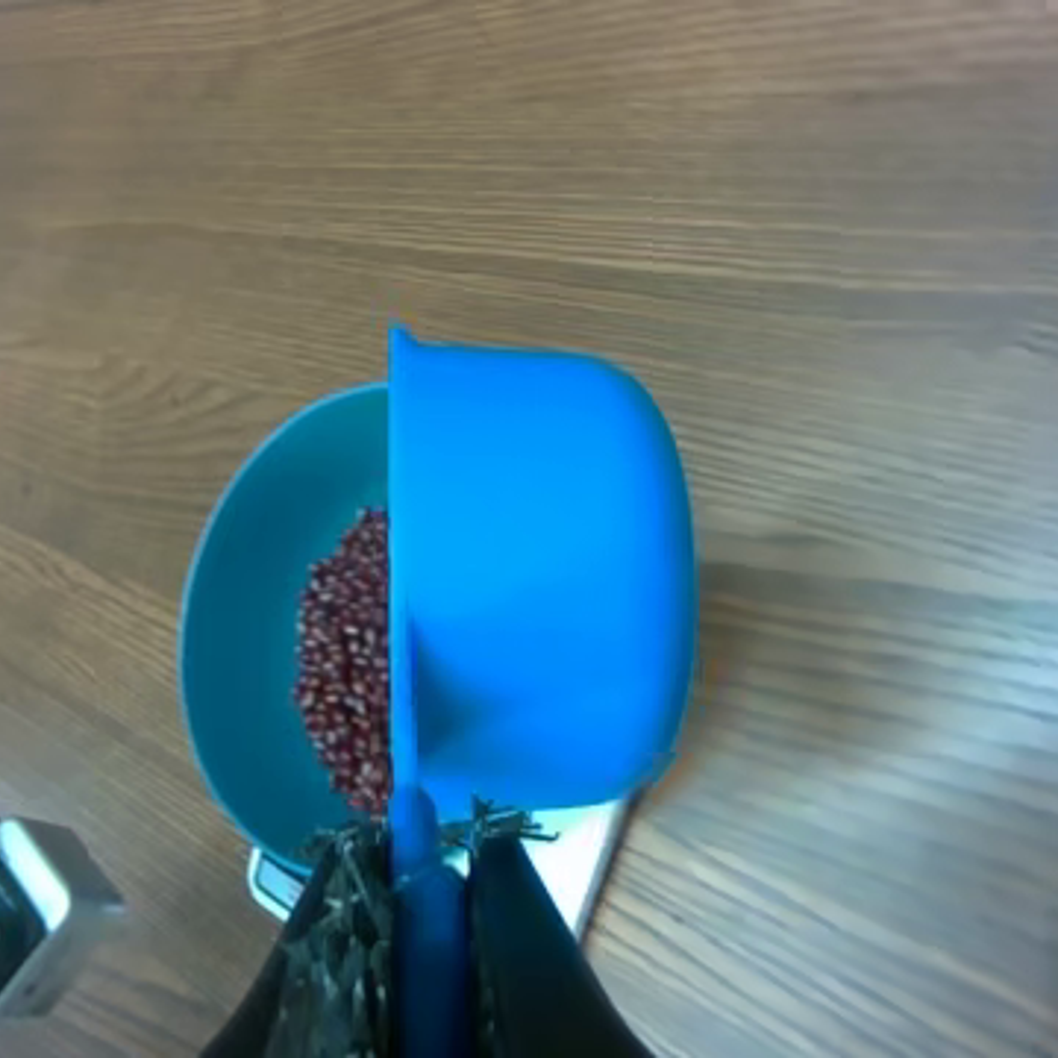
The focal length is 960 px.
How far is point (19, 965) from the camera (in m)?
0.25
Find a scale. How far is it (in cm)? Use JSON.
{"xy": [577, 880], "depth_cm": 34.7}
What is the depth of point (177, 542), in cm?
52.3
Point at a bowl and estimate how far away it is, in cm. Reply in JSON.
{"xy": [298, 495], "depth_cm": 37.9}
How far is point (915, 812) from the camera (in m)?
0.31
